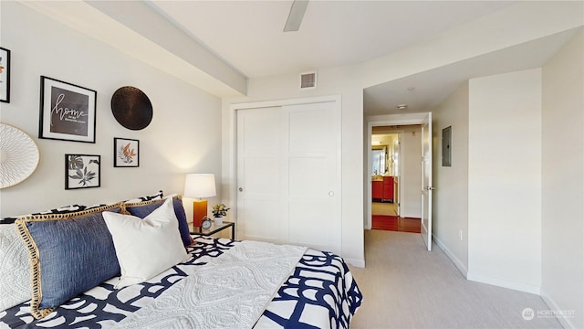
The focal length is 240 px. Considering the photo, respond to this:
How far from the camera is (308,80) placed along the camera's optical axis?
3100mm

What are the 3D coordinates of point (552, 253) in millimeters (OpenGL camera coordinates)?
(2284, -780, -2070)

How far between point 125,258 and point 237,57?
7.45 feet

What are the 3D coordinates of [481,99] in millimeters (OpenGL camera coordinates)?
(2007, 692, -2504)

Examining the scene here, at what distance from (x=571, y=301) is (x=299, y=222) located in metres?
2.50

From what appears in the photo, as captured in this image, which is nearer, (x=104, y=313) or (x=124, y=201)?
(x=104, y=313)

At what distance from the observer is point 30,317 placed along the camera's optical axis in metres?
1.05

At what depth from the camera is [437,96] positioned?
325cm

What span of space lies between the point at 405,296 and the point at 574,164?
171 centimetres

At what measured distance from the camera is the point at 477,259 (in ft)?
8.34

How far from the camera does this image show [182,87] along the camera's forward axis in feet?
8.97

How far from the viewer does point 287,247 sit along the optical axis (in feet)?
6.22

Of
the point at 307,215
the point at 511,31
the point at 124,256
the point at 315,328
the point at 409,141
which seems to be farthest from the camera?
the point at 409,141

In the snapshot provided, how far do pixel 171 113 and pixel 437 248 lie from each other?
162 inches

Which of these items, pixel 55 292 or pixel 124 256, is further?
pixel 124 256

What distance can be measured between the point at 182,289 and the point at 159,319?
238 mm

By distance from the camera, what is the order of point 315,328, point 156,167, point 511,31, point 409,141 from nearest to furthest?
point 315,328 → point 511,31 → point 156,167 → point 409,141

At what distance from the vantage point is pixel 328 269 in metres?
1.53

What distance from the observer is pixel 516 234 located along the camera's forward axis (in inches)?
92.7

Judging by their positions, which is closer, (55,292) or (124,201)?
(55,292)

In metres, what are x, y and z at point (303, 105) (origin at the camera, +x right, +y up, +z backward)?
(0.15, 0.79, -3.19)

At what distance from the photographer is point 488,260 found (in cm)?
250

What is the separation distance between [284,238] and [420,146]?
422 centimetres
